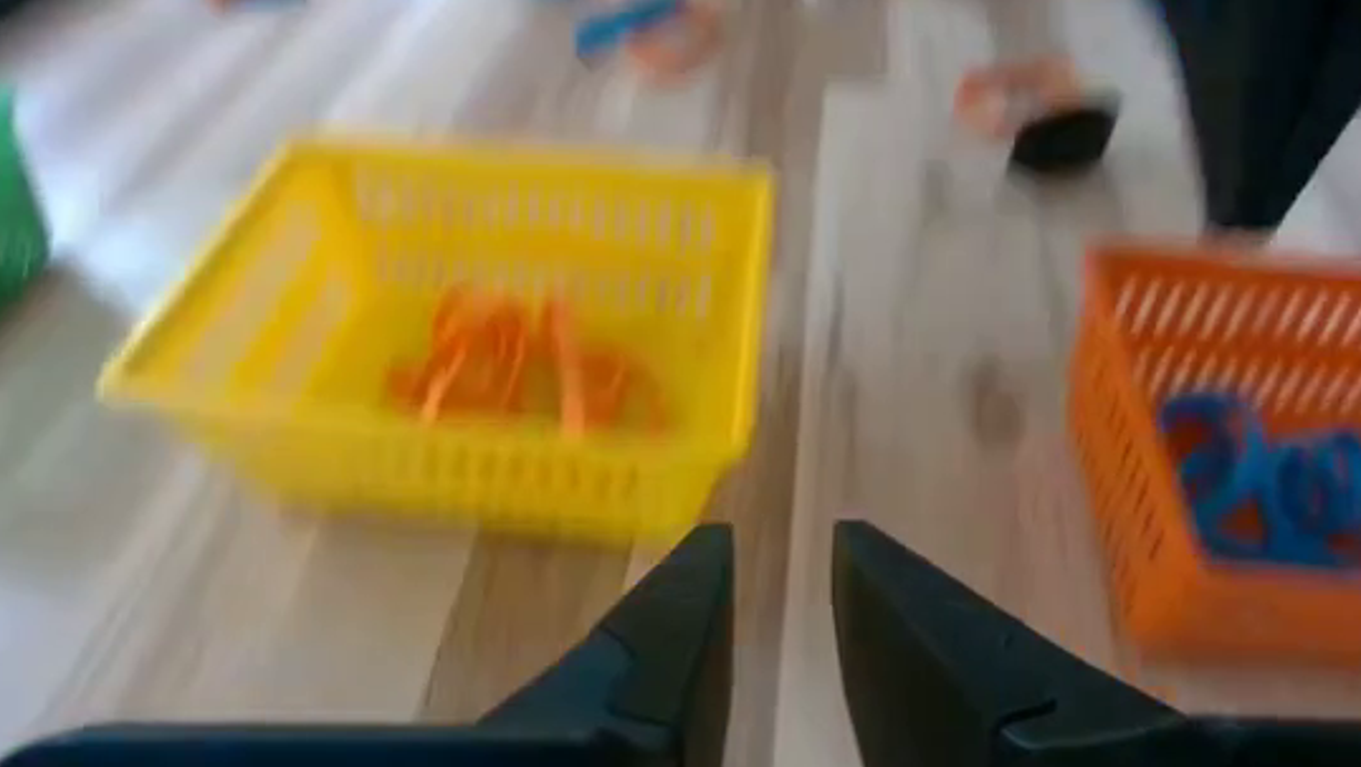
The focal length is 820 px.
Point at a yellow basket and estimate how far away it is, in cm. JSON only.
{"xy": [375, 224], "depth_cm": 27.0}
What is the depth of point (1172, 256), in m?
0.233
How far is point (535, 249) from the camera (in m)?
0.271
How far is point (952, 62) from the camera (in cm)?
42.2
